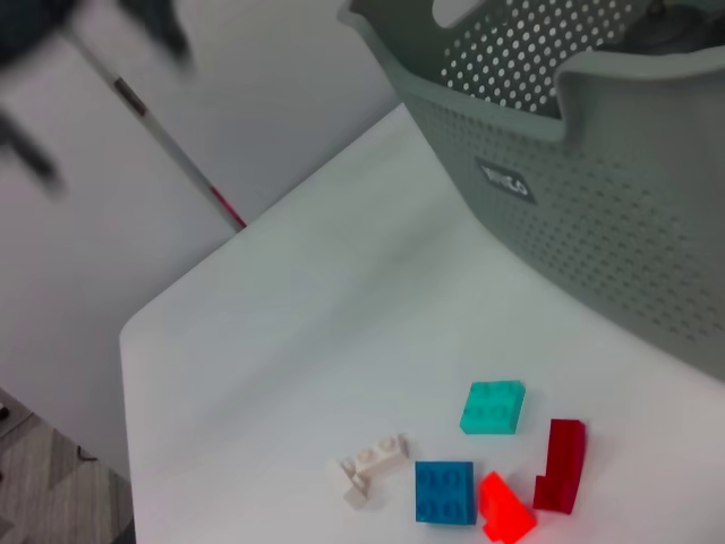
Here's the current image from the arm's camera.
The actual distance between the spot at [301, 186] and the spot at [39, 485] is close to 1924 mm.
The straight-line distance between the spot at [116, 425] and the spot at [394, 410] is 597 mm.
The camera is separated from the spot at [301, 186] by 803 mm.
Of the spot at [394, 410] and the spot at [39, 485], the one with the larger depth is the spot at [39, 485].
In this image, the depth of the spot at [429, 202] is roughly 609 mm.
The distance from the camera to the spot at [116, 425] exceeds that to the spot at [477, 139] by 554 mm.
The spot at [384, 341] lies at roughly 503 mm from the camera.
